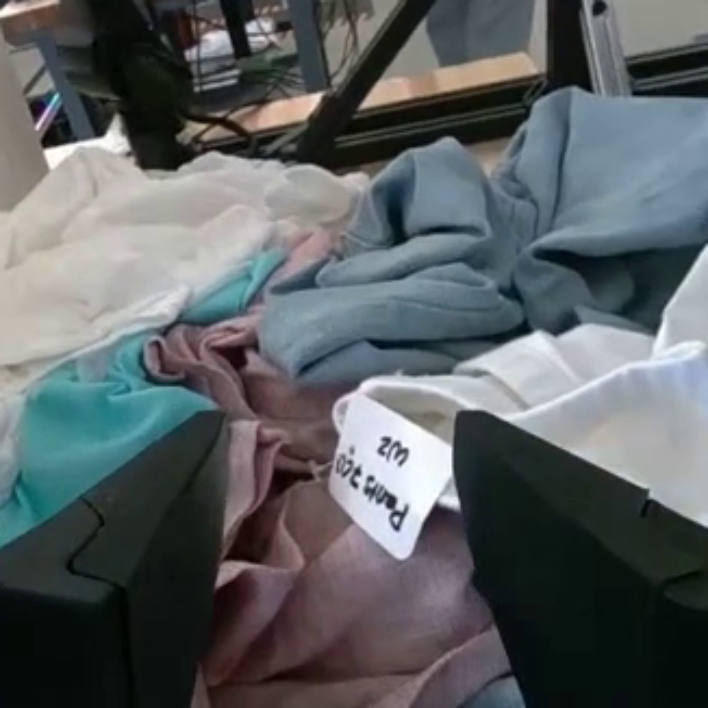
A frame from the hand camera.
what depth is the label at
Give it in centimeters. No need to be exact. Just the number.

20

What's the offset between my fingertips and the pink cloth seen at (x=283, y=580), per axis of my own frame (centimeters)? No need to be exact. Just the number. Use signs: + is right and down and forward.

-1, +8, +7

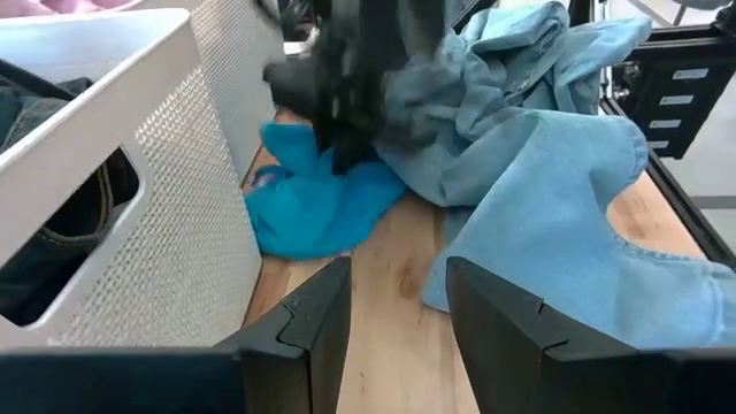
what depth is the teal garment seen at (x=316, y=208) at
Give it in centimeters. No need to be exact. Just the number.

38

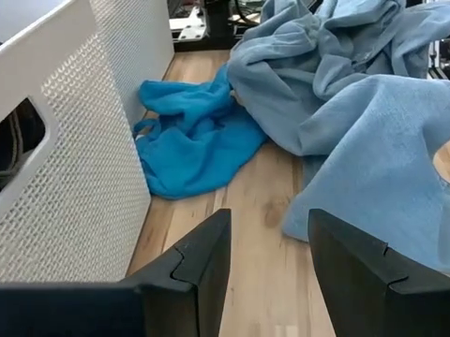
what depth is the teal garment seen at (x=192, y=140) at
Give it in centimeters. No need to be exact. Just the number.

39

